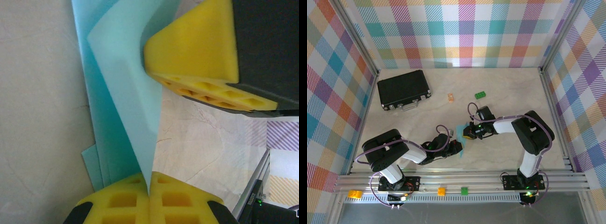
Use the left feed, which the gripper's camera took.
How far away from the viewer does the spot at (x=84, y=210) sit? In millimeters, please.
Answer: 59 mm
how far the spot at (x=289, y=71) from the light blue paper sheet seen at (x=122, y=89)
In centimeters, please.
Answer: 6.7 cm
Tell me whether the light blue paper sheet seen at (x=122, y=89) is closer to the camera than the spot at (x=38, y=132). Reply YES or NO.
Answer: NO
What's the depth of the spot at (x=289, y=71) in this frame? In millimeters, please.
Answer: 65 mm
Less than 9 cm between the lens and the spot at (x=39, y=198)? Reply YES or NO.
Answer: YES
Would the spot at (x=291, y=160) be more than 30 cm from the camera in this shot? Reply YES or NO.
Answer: YES
